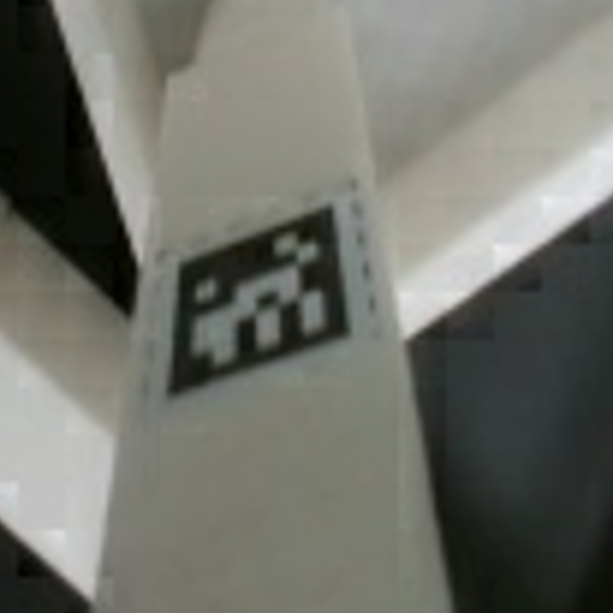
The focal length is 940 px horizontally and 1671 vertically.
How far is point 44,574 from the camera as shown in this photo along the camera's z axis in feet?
0.702

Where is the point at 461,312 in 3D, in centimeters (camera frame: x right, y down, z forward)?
(3.2, 0.1, 20.3)

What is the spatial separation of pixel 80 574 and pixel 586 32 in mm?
114

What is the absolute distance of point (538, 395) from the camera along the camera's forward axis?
20.6cm

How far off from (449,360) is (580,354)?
0.027 meters

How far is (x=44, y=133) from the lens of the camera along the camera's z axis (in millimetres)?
191

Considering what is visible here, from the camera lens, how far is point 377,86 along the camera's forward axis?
0.618ft

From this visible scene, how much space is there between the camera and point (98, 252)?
0.645 feet

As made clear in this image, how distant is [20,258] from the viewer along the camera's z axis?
187 millimetres

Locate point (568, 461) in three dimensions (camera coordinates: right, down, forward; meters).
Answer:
(0.056, 0.019, 0.210)

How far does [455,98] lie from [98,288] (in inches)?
3.05

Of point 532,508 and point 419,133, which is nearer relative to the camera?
point 419,133

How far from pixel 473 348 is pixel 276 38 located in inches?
3.41

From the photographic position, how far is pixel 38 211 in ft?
0.637

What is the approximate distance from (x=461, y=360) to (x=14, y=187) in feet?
0.318

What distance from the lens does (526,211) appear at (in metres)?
0.174

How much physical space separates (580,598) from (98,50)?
0.128 meters

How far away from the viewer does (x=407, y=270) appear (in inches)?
7.00

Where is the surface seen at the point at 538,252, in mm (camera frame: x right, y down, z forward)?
(48, -6, 200)
